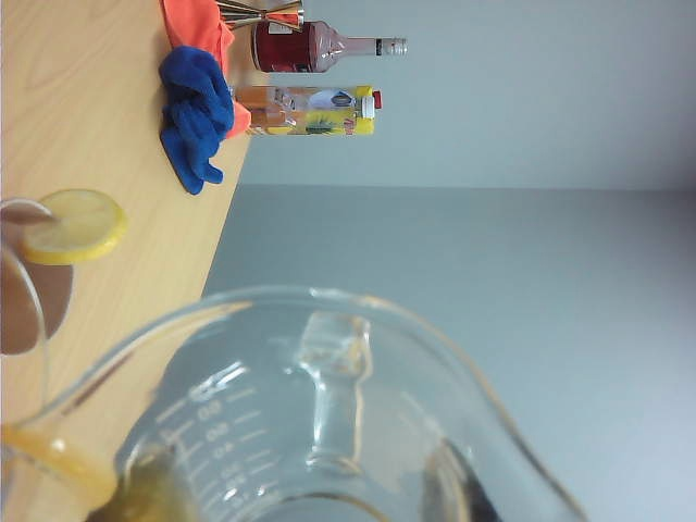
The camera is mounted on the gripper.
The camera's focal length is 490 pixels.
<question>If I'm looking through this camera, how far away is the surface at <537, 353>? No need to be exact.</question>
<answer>1.79 meters.</answer>
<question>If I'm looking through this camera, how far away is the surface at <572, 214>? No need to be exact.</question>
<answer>2.24 meters.</answer>
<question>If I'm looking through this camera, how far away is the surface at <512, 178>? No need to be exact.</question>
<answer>2.33 meters.</answer>
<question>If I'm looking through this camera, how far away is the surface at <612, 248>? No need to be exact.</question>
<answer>2.10 meters.</answer>
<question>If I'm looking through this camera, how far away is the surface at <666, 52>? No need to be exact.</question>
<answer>1.81 meters.</answer>
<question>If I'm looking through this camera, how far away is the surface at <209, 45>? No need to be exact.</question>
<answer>0.65 meters.</answer>
